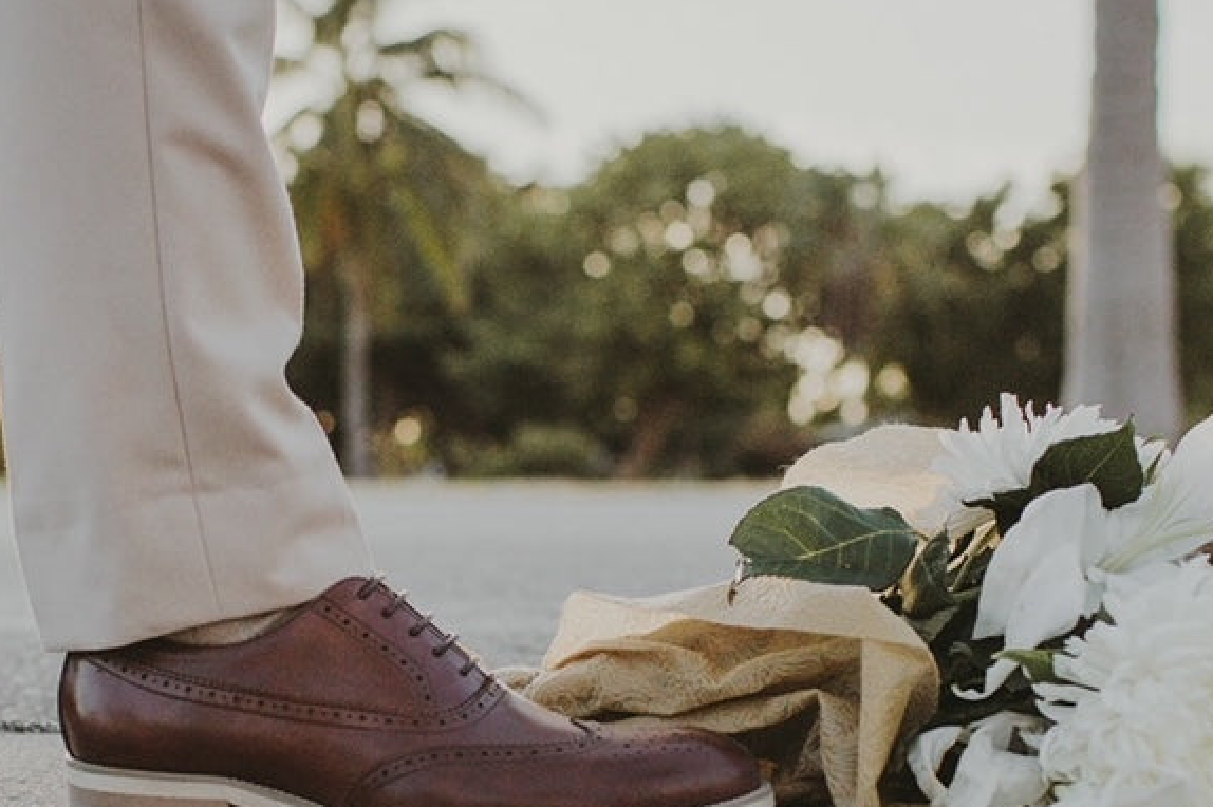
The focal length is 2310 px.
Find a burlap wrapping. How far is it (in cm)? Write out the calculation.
Position in the image: (776, 662)
Edge pixels: (516, 683), (922, 645)
Apparent span = sqrt((922 - 516)^2 + (683 - 645)^2) = 408 px
Real span ≈ 17.5 cm
Distance from the camera = focal length * real span / apparent span = 2310 * 17.5 / 408 = 99.1 cm
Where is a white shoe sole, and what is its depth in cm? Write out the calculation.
Position in the image: (239, 799)
Edge pixels: (70, 805), (774, 805)
Apparent span = 774 - 70 = 704 px
Real span ≈ 28.7 cm
Distance from the camera = focal length * real span / apparent span = 2310 * 28.7 / 704 = 94.2 cm
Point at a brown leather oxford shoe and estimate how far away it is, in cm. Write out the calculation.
Position in the image: (377, 744)
Edge pixels: (62, 712), (772, 789)
Apparent span = sqrt((772 - 62)^2 + (789 - 712)^2) = 714 px
Real span ≈ 28.9 cm
Distance from the camera = focal length * real span / apparent span = 2310 * 28.9 / 714 = 93.5 cm
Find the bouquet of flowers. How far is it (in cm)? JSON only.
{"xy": [1209, 683], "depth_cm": 82.5}
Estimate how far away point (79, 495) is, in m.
0.935
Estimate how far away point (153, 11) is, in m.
0.906
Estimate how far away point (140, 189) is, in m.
0.913
